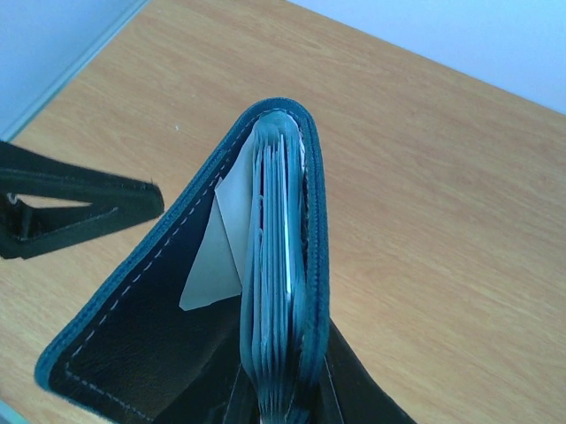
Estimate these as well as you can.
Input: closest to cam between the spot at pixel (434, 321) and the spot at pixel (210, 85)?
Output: spot at pixel (434, 321)
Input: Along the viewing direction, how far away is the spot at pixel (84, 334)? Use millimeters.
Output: 88
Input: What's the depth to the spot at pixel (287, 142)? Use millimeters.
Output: 86
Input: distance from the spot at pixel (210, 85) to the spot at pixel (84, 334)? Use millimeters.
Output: 508
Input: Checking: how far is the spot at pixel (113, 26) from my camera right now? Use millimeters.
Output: 619
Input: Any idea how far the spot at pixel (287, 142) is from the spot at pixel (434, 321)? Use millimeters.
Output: 402
